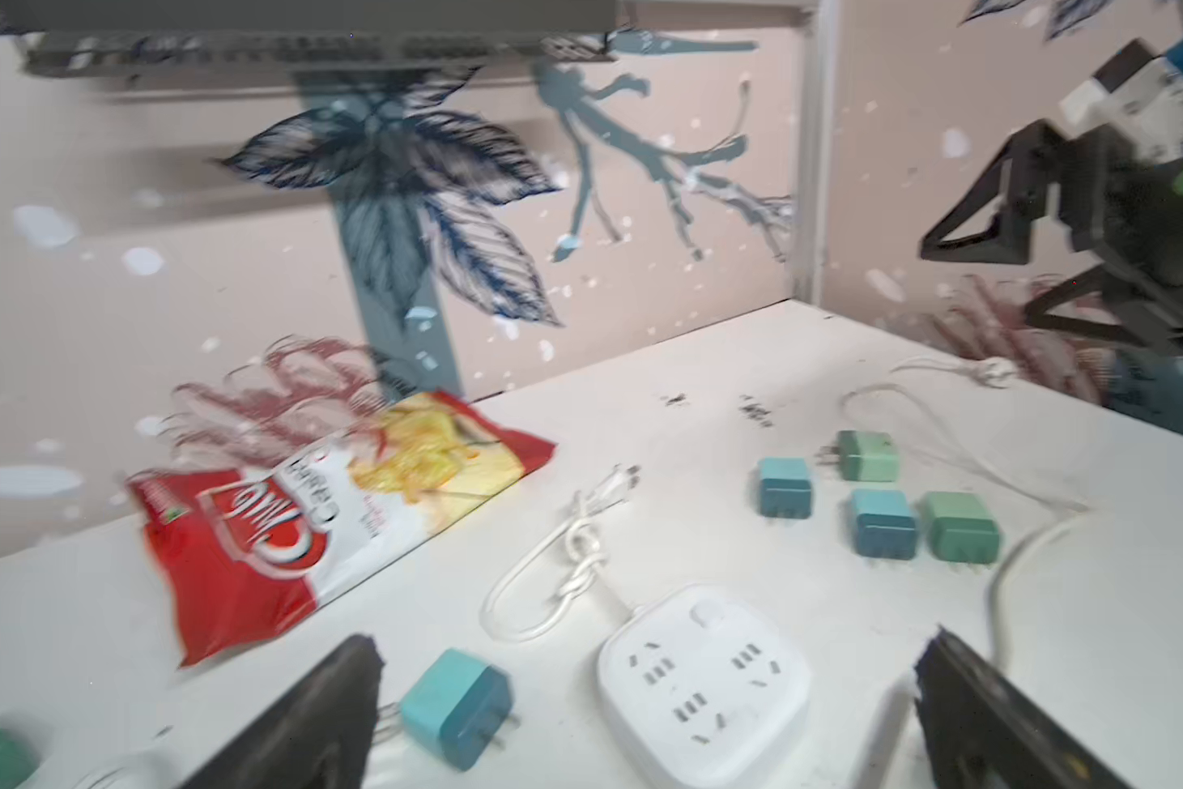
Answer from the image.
Operator: Let me know whether the teal plug at x=457, y=705 exceeds 2 cm in width.
Robot: Yes
Operator: Could you tell me whether the white round socket block would fit into a gap 17 cm wide?
Robot: Yes
Operator: Find the depth of the teal plug at x=457, y=705. I need it in centimeters.
Robot: 28.8 cm
Operator: Let me know the depth of the white round socket block. I need it in centimeters.
Robot: 28.9 cm
